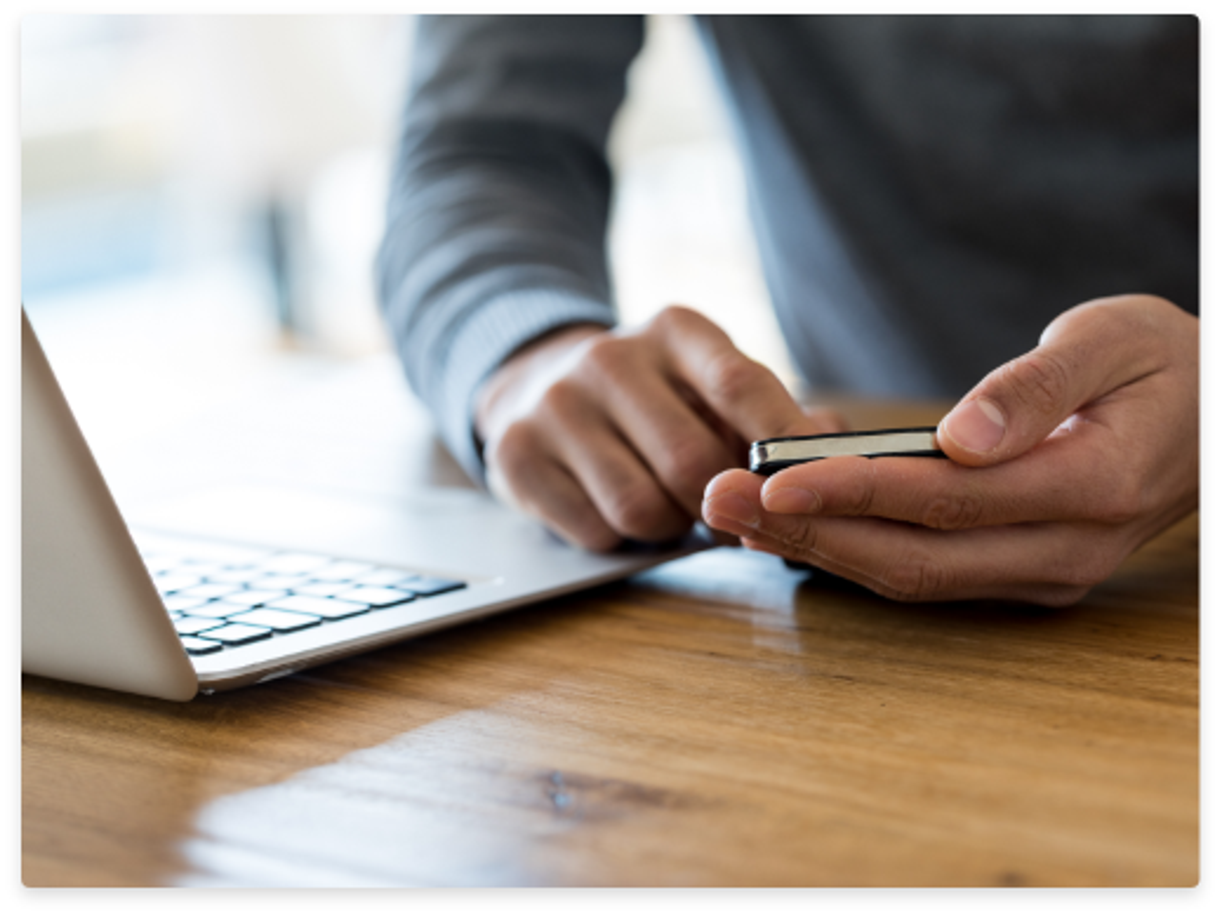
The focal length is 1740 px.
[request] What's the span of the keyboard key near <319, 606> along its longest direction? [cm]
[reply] 3.6
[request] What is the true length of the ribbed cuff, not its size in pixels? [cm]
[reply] 9.5
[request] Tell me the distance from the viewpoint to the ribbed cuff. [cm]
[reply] 89.2
